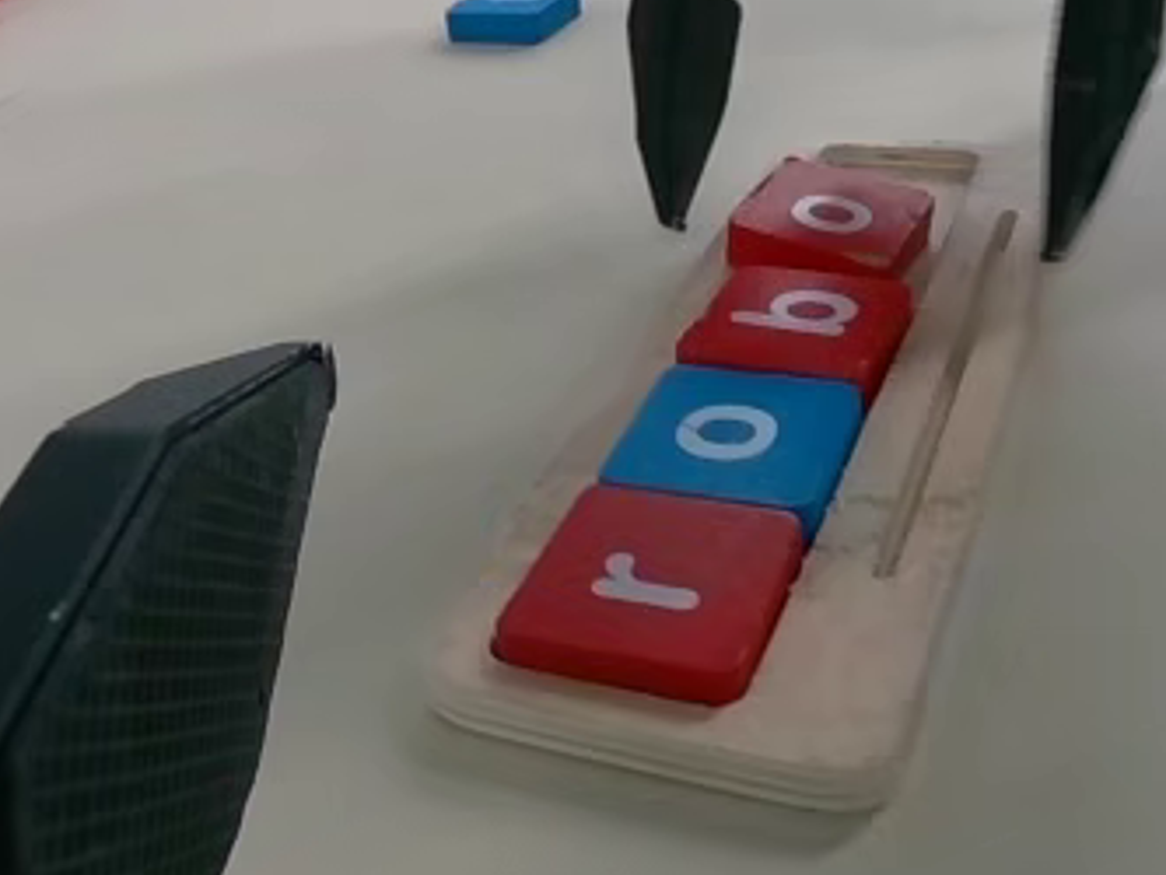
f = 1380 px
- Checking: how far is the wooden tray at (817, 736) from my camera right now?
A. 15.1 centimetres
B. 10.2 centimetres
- A. 15.1 centimetres
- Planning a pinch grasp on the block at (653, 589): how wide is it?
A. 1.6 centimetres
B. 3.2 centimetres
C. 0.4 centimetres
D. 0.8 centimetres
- B. 3.2 centimetres
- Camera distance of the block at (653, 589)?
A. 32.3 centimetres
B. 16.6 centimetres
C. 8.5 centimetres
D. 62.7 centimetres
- B. 16.6 centimetres
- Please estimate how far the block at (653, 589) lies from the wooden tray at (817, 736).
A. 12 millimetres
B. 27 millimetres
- B. 27 millimetres
